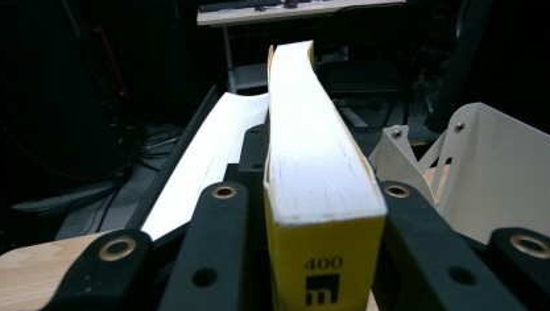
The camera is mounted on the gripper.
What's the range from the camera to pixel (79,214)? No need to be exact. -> ~132 centimetres
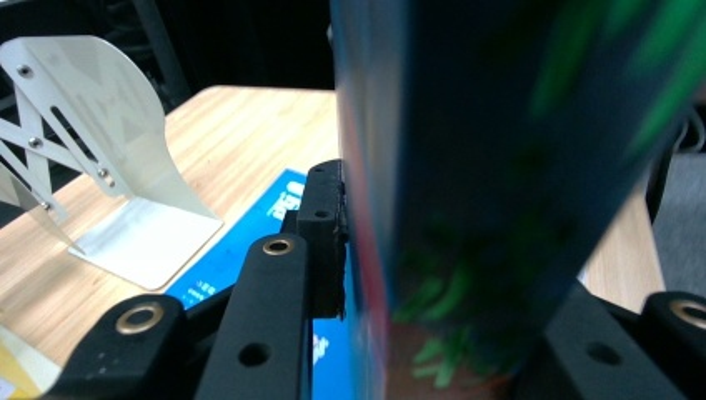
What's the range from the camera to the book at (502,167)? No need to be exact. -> ~4 centimetres
